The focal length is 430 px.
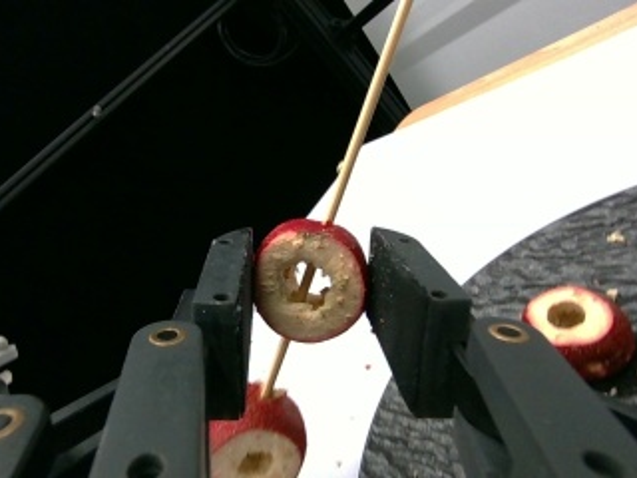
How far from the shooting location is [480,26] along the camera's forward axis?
143.8cm

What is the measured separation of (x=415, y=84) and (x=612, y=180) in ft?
5.204

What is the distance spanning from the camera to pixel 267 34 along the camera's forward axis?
142.2 cm

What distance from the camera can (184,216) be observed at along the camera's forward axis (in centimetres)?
124.3

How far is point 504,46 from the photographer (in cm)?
143.7

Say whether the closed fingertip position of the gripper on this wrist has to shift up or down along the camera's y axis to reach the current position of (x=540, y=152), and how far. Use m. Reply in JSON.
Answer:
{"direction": "up", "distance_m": 0.062}

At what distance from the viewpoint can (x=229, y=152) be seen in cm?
132.7

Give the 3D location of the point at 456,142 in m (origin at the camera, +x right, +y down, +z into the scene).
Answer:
(0.121, -0.086, 0.397)

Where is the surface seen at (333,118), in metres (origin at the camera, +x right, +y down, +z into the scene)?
(0.048, -0.422, 1.526)

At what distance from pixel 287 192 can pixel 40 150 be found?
0.722 m

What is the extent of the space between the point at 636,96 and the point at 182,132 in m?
1.169

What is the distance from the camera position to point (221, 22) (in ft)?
4.375

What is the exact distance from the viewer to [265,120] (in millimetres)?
1397

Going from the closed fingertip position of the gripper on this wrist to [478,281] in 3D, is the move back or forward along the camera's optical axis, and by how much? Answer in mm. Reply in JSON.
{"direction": "forward", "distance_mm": 92}

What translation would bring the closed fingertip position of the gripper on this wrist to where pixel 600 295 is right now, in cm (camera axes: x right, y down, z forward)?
(9.4, 1.2, 3.8)

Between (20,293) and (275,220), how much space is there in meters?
0.743

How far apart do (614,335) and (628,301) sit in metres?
0.027

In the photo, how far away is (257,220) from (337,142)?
1.356ft

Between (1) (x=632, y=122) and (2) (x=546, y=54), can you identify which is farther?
(2) (x=546, y=54)

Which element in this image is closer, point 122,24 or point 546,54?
point 546,54

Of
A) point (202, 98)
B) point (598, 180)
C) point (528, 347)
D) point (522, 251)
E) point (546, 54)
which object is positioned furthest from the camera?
point (202, 98)

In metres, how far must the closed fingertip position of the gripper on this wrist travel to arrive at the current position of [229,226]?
1.233

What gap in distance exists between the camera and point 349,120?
1566 mm

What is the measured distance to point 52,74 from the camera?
3.519 ft

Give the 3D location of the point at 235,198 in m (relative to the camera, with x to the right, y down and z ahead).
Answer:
(-0.260, -0.127, 1.330)

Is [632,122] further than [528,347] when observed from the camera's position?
Yes

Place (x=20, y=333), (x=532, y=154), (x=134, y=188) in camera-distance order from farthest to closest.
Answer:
1. (x=134, y=188)
2. (x=20, y=333)
3. (x=532, y=154)
